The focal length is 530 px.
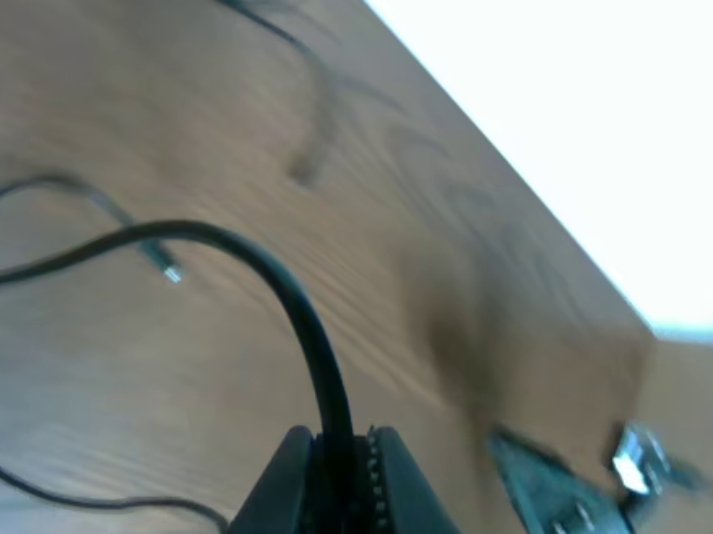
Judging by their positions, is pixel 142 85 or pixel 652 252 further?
pixel 652 252

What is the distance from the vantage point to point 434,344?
0.64 m

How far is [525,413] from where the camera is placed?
30.52 inches

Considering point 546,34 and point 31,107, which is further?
point 546,34

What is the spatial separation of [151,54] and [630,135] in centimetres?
51.5

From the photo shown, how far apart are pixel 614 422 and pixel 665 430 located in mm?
101

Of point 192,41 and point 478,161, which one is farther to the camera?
point 478,161

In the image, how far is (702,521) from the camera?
34.97 inches

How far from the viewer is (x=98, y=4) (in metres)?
0.38

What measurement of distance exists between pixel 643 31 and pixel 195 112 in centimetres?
40.6

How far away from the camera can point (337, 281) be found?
53.8 cm

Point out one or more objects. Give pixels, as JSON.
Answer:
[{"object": "black cable", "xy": [289, 299]}]

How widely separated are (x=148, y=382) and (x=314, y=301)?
0.17 meters

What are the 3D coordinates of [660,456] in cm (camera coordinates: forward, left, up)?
(41.4, -23.8, -14.9)

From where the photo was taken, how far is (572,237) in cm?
85.7

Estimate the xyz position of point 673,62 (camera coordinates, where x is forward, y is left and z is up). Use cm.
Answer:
(50.0, -29.8, 19.2)

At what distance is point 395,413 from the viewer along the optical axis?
59.7 centimetres

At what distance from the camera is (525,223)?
766mm
